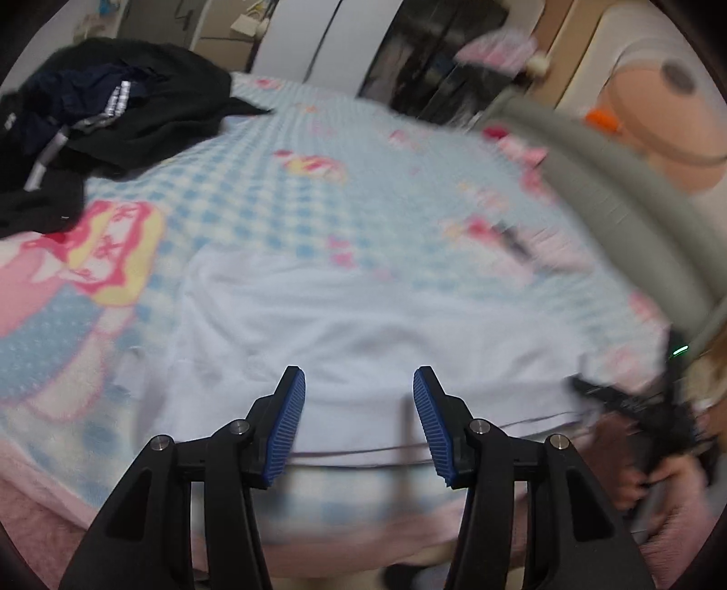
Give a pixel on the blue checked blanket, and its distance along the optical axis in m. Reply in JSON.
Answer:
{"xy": [318, 136], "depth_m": 0.523}

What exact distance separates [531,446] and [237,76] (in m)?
1.337

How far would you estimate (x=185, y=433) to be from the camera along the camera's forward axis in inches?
3.68

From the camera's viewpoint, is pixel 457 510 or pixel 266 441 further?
pixel 457 510

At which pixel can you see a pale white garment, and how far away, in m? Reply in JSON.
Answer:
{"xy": [346, 327], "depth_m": 0.164}

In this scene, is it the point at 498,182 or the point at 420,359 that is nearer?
the point at 420,359

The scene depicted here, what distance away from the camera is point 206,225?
0.199 meters

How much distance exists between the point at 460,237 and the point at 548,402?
30.0 centimetres

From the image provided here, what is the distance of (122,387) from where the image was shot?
0.309 feet

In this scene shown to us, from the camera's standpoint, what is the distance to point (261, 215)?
9.55 inches

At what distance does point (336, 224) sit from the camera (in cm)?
27.9

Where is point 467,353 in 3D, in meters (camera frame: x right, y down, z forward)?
(0.077, 0.036, 0.181)

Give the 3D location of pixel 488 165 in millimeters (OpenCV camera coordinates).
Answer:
(475, -486, 842)

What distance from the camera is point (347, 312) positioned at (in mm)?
172

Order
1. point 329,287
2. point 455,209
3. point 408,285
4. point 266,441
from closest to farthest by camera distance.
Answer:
point 266,441 < point 329,287 < point 408,285 < point 455,209

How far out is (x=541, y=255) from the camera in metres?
0.459

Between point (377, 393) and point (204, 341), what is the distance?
0.318 ft

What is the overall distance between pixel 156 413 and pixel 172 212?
6.42 inches

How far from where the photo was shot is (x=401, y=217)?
0.364 metres
